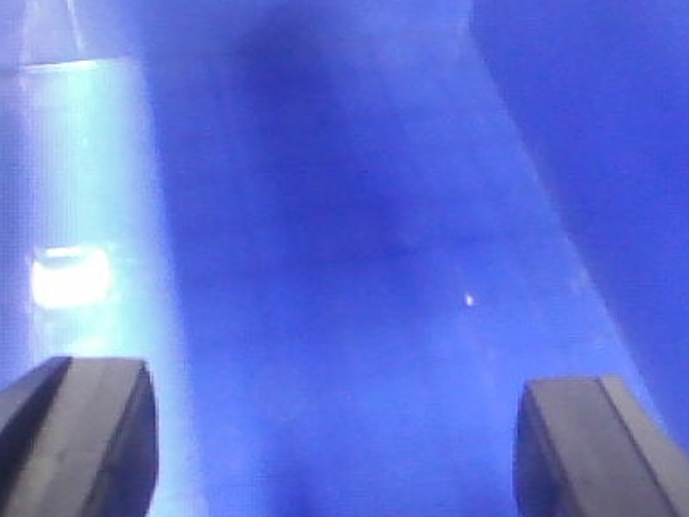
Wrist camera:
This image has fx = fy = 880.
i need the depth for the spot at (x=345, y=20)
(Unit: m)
0.485 metres
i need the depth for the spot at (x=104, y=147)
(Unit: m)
0.438 metres
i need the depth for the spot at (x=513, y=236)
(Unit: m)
0.423 metres
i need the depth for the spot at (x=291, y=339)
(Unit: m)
0.380 metres
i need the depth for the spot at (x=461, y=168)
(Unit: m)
0.447 metres
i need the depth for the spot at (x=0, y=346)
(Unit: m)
0.368 metres
